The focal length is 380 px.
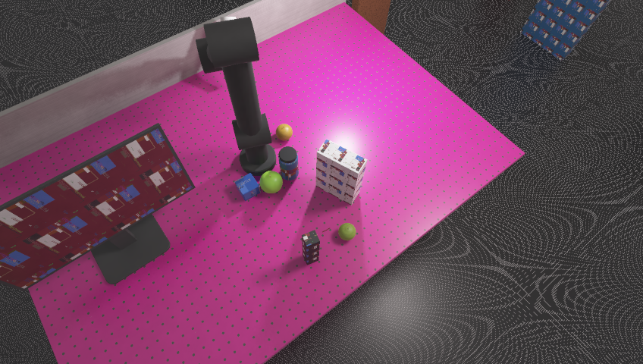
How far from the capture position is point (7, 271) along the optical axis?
3.226 ft

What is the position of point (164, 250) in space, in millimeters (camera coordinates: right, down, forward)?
(-522, 229, 1258)

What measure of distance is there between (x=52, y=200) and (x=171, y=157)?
297 millimetres

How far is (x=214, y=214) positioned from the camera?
1.337 metres

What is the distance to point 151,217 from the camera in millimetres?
1314

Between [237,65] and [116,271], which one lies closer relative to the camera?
[237,65]

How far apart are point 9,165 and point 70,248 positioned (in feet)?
2.023

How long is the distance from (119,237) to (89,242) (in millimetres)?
101

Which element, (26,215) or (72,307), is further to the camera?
(72,307)

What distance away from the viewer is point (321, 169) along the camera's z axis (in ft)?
4.188

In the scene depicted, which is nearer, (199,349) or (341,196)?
(199,349)

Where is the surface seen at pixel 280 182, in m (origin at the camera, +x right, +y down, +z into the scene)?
(-0.144, 0.001, 1.344)

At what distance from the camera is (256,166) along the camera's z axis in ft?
4.578

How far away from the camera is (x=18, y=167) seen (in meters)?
1.406

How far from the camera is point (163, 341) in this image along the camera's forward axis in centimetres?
113.3

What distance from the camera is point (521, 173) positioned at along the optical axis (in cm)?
250.8

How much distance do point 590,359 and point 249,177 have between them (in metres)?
2.008
